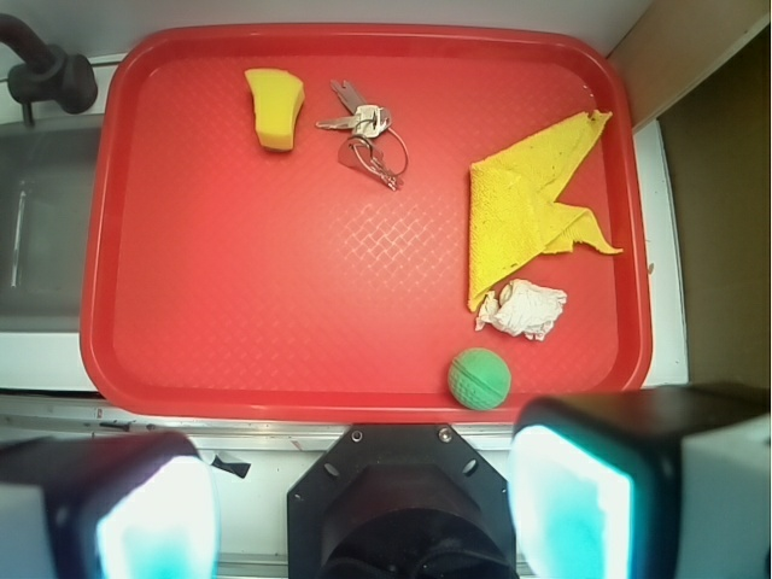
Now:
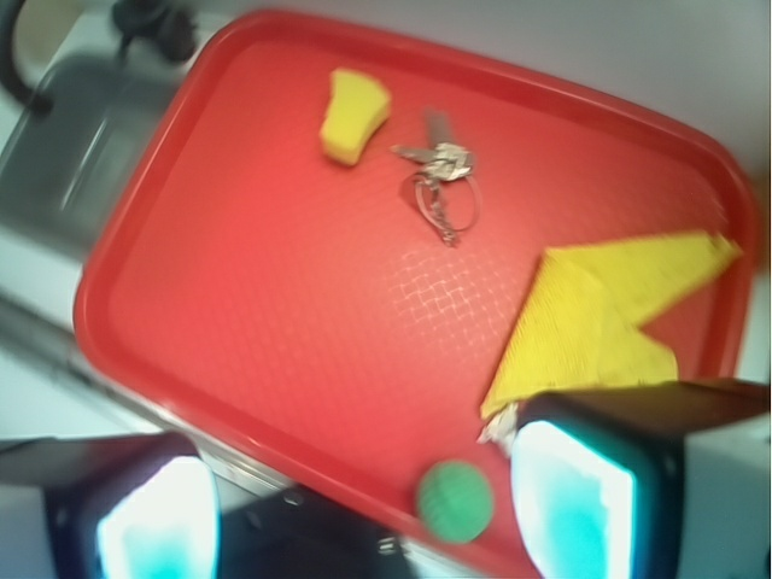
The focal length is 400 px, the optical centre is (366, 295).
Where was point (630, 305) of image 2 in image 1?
[547, 186]
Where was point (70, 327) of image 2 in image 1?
[85, 387]
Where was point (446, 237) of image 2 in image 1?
[391, 182]
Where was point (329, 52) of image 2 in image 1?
[228, 58]
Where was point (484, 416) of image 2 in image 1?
[473, 310]
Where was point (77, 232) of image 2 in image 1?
[52, 299]
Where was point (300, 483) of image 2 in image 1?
[354, 422]
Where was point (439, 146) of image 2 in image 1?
[358, 110]
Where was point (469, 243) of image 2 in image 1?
[410, 181]
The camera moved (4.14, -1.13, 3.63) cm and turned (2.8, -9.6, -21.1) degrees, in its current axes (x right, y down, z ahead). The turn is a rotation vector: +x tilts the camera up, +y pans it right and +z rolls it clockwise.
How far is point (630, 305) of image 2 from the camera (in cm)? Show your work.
Same point in image 1: (547, 186)
Lens distortion: too large to triangulate
Depth by eye ≈ 22.6 cm
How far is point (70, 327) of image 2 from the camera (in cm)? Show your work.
Same point in image 1: (85, 387)
Lens distortion: too large to triangulate
Depth by eye ≈ 27.3 cm
